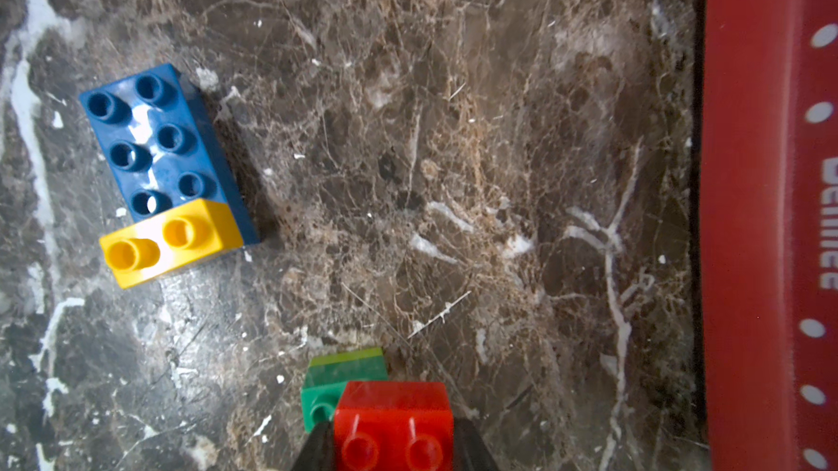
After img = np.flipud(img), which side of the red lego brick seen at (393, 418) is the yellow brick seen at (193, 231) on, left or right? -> left
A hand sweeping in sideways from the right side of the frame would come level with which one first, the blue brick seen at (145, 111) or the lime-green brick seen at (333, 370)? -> the lime-green brick
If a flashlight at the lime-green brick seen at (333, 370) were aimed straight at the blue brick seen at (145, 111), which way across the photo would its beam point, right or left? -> left
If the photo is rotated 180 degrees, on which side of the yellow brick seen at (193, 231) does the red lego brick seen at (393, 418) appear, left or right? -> left
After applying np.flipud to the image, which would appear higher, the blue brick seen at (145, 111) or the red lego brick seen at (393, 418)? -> the red lego brick
